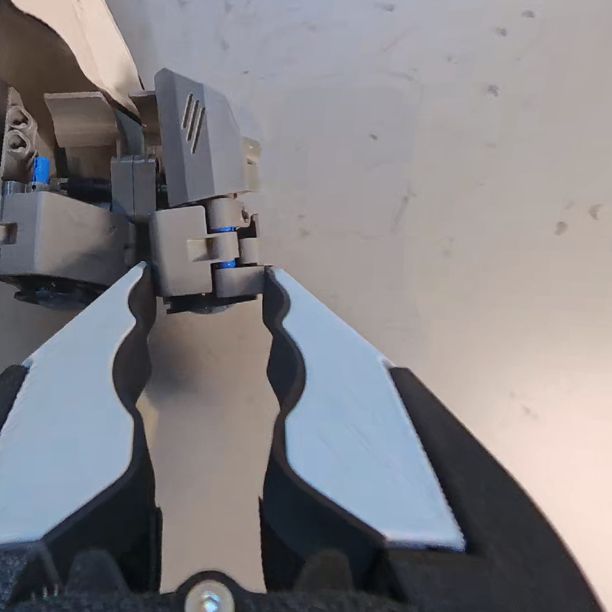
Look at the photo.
How far does the surface at (184, 53) lie from the point of view of this shot? (in centimeters) Return JSON.
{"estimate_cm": 16.5}
How far does the surface at (442, 185) sit from the surface at (266, 3)? (in centimeters) Return JSON.
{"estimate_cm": 9.3}
Estimate, in the real 3D scene, the distance from the surface at (379, 94) to the surface at (184, 53). (in centimeters) Return JSON.
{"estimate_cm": 7.4}
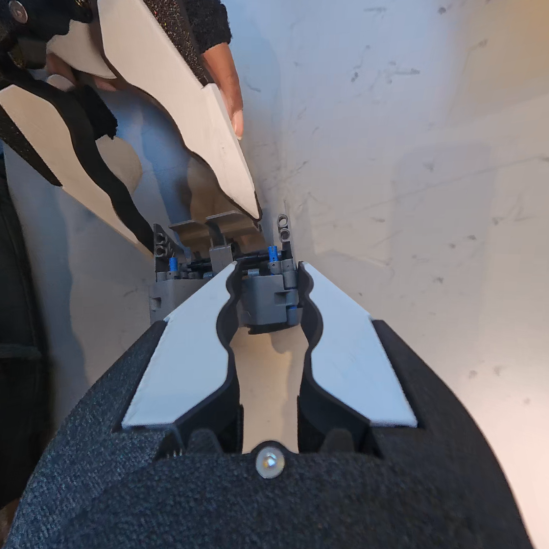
How far does the surface at (33, 75) lie from the point of view of this shot? (in centimeters) Return JSON.
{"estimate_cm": 14.0}
How far does the surface at (197, 488) sit from the surface at (30, 366)? (in centimeters) Return JSON.
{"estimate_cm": 25.7}
Estimate, in the real 3D scene, the distance from the surface at (33, 75) to the surface at (3, 113). (in centimeters) Return JSON.
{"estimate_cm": 3.3}
